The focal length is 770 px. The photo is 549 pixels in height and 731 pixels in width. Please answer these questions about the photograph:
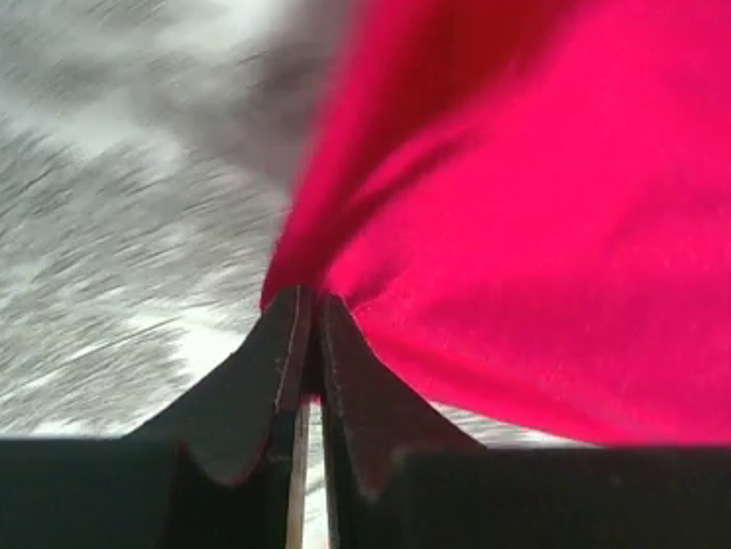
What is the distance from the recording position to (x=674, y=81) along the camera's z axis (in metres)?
0.168

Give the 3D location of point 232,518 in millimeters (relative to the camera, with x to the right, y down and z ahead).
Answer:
(-8, 14, 46)

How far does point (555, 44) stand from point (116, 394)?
0.144 m

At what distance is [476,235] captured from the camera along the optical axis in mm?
184

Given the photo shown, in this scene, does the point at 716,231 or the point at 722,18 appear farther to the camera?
the point at 716,231

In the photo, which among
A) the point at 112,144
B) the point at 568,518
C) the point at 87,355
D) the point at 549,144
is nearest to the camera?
the point at 568,518

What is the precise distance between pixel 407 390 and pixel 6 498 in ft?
0.220

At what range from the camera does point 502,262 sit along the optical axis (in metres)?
0.191

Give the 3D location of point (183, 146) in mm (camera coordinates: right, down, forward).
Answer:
(-38, -27, 157)

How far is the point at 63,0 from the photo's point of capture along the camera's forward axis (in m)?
0.127

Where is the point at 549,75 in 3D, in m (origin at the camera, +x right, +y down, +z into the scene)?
(0.038, -0.041, 0.160)

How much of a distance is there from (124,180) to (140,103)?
19 mm

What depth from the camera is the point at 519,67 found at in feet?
0.518

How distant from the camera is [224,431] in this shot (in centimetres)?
8.1

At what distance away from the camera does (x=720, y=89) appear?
0.566 ft

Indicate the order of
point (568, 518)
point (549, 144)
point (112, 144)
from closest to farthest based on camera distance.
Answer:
point (568, 518), point (112, 144), point (549, 144)

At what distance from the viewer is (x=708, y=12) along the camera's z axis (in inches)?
6.23

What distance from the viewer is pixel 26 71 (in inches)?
5.26

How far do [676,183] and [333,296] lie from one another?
0.098m

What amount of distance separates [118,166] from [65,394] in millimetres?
78

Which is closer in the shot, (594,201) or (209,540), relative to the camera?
(209,540)

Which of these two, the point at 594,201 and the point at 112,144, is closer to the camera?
the point at 112,144

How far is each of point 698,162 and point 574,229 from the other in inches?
1.27
